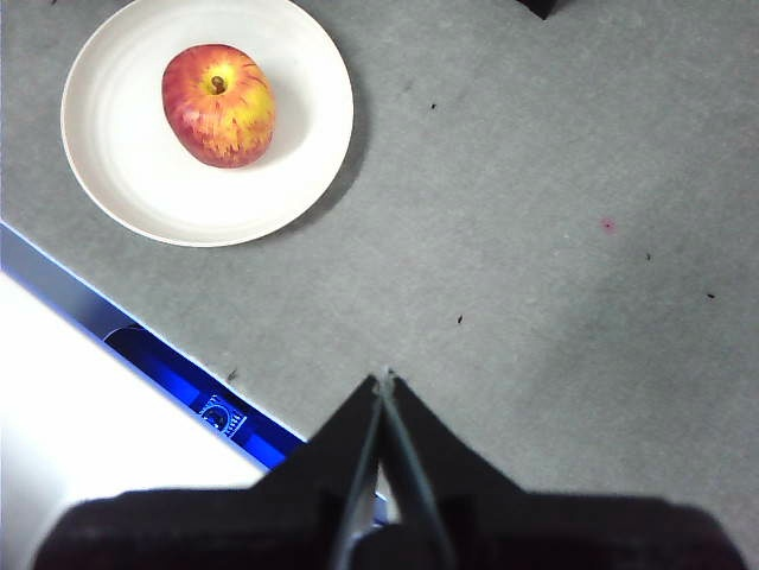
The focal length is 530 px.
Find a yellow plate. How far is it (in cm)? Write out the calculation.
Location: (144, 196)
Edges: (61, 123), (352, 123)
Span in the image = 352 - 61 = 291 px
Real span: about 19.8 cm
Depth = focal length * real span / span in the image = 530 * 19.8 / 291 = 36.1 cm
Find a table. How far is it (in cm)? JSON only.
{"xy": [534, 238], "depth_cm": 39.3}
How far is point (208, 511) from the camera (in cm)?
5.4
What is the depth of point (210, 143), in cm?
33.8
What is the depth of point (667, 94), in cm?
41.9
